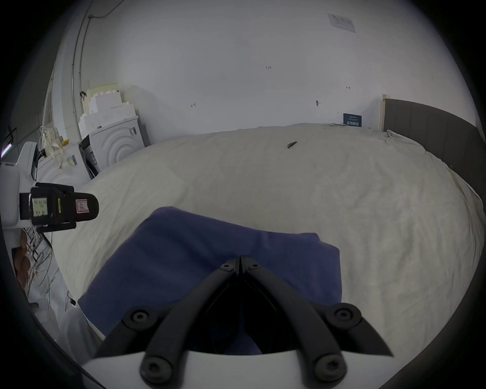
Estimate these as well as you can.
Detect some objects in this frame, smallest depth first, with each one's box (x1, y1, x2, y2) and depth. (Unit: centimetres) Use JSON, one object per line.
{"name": "blue folded cloth", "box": [78, 207, 341, 336], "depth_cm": 14.4}
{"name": "dark blue box", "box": [343, 113, 362, 127], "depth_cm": 82.2}

